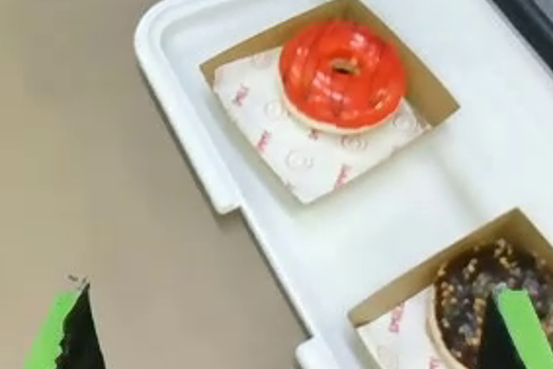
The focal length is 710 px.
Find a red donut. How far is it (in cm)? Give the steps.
Location: (344, 84)
Edges: (283, 93), (400, 60)
Size in pixels = √((400 - 283)² + (93 - 60)²) = 122 px
Real size ≈ 8.8 cm
Distance = focal length × real size / size in pixels = 710 × 8.8 / 122 = 51.2 cm
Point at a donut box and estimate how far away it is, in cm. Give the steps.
Location: (315, 163)
Edges: (247, 143), (406, 47)
Size in pixels = √((406 - 247)² + (143 - 47)²) = 186 px
Real size ≈ 13.8 cm
Distance = focal length × real size / size in pixels = 710 × 13.8 / 186 = 52.7 cm
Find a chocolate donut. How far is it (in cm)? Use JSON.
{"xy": [483, 270], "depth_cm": 42.1}
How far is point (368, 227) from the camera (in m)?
0.469
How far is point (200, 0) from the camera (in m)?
0.538
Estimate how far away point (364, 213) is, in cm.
47.5
